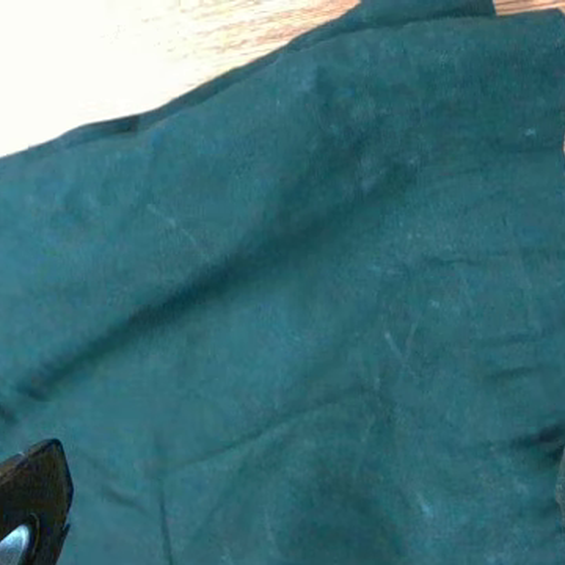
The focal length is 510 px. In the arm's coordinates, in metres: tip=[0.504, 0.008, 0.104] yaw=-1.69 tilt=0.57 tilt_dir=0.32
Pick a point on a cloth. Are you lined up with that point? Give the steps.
Cloth: pixel (298, 284)
Going straight down, the gripper lands at: (401, 391)
Error right in the image ≈ -0.044 m
Error up in the image ≈ 0.044 m
Image right, in the arm's axes = (cos(yaw), sin(yaw)) = (cos(-1.69), sin(-1.69)) = (-0.119, -0.993)
Image up, in the arm's axes = (-sin(yaw), cos(yaw)) = (0.993, -0.119)
Move = error right × image right + error up × image up = -0.044 × (-0.119, -0.993) + 0.044 × (0.993, -0.119) = (0.049, 0.038) m
Goal = tip + move = (0.504, 0.008) + (0.049, 0.038) = (0.553, 0.046) m
Length of the move = √(0.049² + 0.038²) = 0.062 m
Lined up (within 0.02 m)? 0.062 ≥ 0.02, so no
